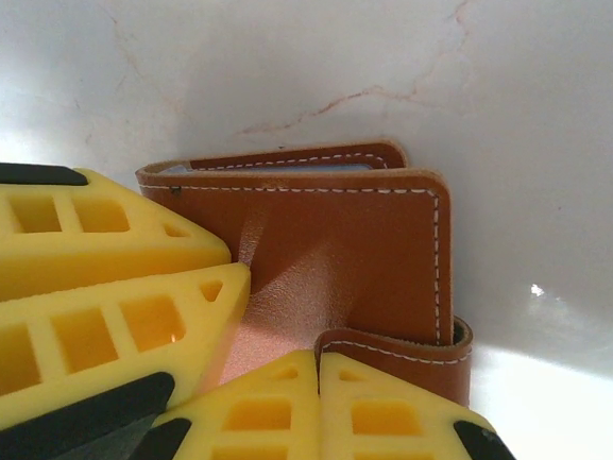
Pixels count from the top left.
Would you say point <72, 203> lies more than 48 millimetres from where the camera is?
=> yes
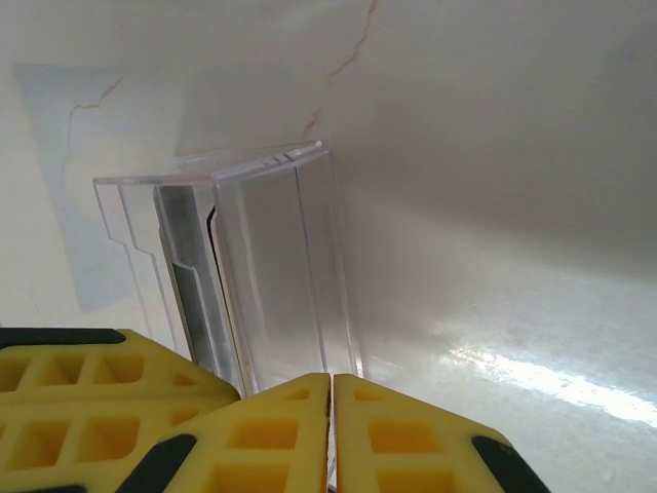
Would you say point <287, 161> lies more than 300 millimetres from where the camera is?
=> no
